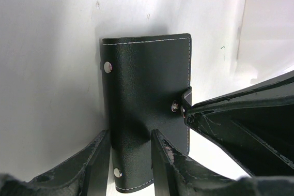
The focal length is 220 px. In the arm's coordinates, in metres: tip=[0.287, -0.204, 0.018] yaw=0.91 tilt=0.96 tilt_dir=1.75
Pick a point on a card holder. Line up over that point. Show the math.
Card holder: at (147, 85)
Where the gripper would land: (129, 134)
Offset right in the picture ≈ 0.014 m
Offset up in the picture ≈ 0.031 m
Picture right, in the arm's axes = (cos(yaw), sin(yaw)) = (cos(0.91), sin(0.91)) = (0.614, 0.790)
Picture up, in the arm's axes = (-sin(yaw), cos(yaw)) = (-0.790, 0.614)
Move = offset right × picture right + offset up × picture up = 0.014 × (0.614, 0.790) + 0.031 × (-0.790, 0.614) = (-0.016, 0.030) m
New position = tip + move = (0.287, -0.204) + (-0.016, 0.030) = (0.271, -0.174) m
Length of the move = √((-0.016)² + 0.030²) = 0.034 m
Already lined up (within 0.02 m)? 0.034 ≥ 0.02, so no
